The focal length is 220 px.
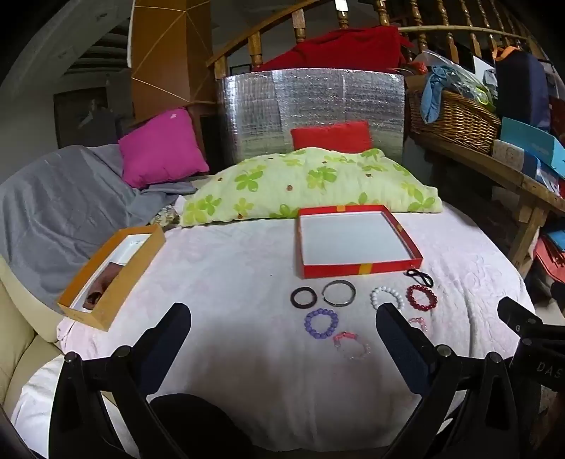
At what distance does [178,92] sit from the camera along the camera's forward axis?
0.788 meters

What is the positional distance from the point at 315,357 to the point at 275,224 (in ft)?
1.360

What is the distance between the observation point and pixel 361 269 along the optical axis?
0.412 metres

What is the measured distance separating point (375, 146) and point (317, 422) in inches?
48.04

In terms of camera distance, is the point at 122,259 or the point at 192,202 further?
the point at 192,202

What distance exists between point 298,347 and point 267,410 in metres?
0.111

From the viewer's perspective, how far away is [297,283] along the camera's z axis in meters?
0.424

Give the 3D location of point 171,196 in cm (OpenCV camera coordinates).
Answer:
(-44.1, -18.4, 77.4)

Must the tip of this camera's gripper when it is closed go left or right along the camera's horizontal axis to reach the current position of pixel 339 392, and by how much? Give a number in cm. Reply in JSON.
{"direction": "right", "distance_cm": 7.9}

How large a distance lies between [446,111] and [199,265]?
3.350 feet

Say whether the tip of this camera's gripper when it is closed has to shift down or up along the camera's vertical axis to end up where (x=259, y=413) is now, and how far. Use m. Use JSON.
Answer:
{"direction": "down", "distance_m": 0.192}

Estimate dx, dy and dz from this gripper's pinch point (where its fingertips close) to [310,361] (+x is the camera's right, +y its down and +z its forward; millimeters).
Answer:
(42, 140, 154)

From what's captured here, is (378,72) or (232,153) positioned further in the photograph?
(232,153)

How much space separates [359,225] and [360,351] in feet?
1.213

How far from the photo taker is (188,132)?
2.680ft

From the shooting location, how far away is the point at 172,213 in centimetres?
68.5

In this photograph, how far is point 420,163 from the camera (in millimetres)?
1043

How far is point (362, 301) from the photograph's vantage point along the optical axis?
364mm

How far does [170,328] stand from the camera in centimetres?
8.4

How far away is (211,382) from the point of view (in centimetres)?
26.1

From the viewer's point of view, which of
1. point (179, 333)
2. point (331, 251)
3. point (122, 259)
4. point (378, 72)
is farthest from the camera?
point (378, 72)

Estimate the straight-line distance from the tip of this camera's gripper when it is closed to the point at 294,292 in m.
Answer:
0.277

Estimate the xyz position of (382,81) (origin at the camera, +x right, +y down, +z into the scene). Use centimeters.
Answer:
(52.1, -83.4, 80.4)

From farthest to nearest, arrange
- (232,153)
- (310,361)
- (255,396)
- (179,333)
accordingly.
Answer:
(232,153) → (310,361) → (255,396) → (179,333)

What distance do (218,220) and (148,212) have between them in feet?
0.909

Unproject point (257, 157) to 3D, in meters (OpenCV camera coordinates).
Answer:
(-0.096, -0.337, 0.808)
